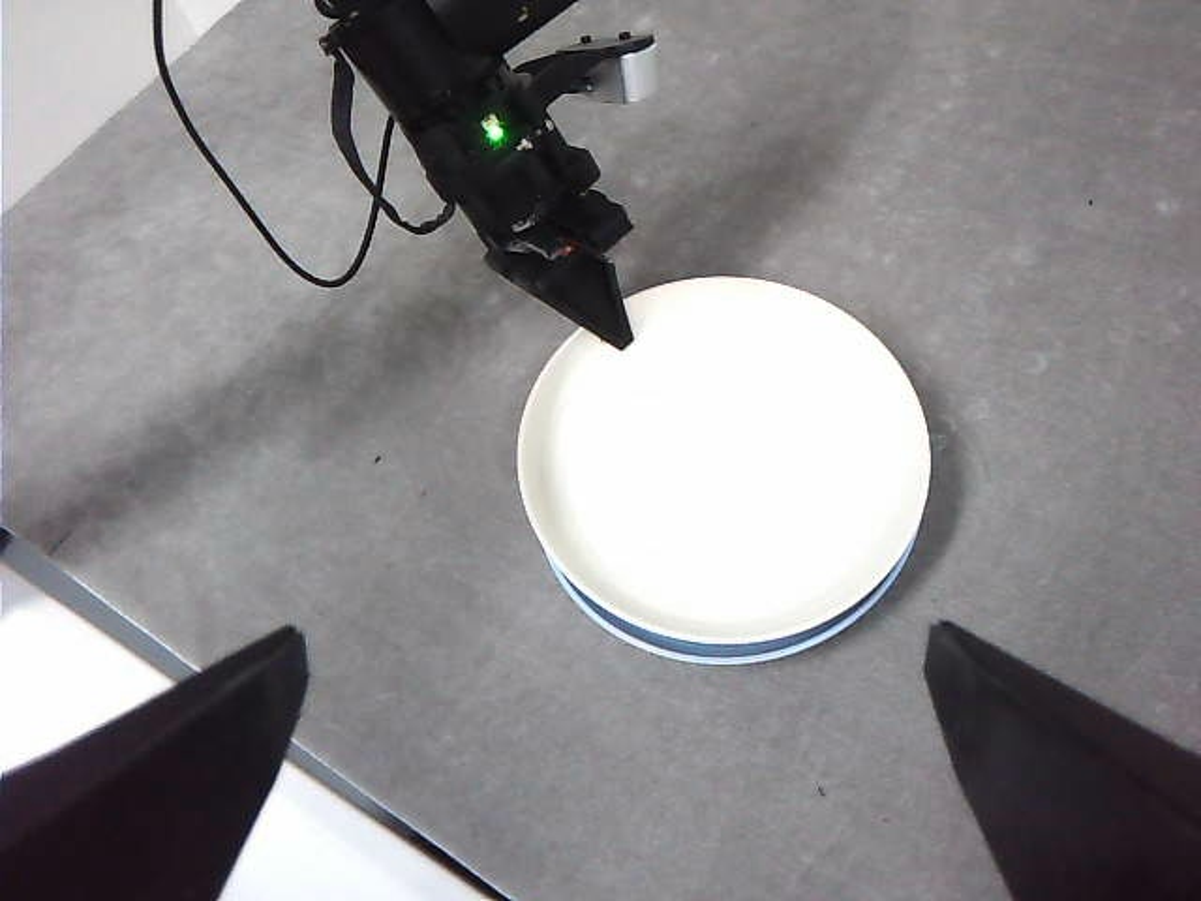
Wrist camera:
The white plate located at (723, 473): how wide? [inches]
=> I'd say 8.1 in.
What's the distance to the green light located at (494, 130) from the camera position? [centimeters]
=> 39.6 cm, roughly.
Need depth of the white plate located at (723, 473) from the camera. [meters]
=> Approximately 0.442 m.
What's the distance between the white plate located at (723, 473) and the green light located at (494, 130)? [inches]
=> 8.0 in
